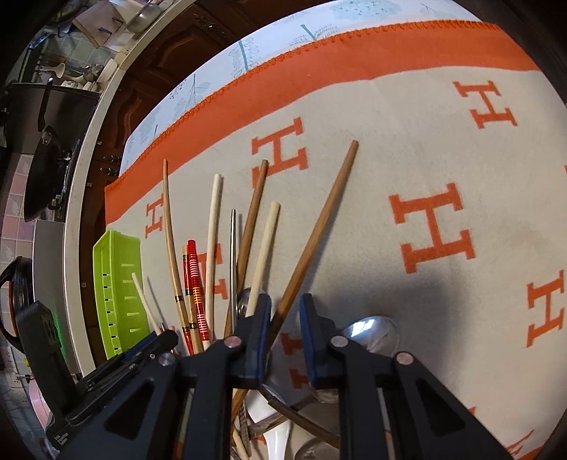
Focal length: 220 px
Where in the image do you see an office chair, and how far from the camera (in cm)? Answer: Not in frame
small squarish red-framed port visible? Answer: No
How much distance lies between the surface at column 114, row 326 and the surface at column 251, row 143, point to point? Answer: 34.1 centimeters
How far is the surface at column 241, row 241 from me, looking through this camera? Answer: 15.4 centimeters
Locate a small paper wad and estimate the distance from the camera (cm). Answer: Small paper wad not visible
